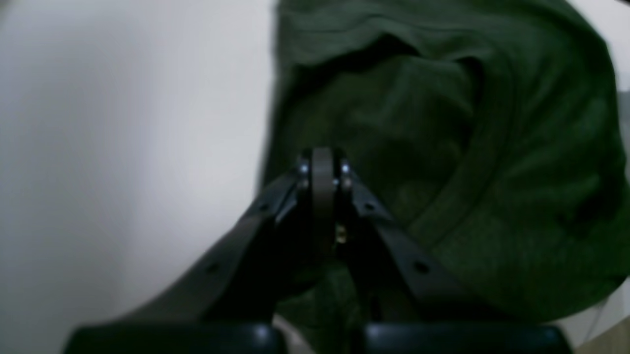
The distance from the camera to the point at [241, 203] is 18.7 cm.
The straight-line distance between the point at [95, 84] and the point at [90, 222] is 11.0 cm.
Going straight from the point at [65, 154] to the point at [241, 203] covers 14.6 cm.
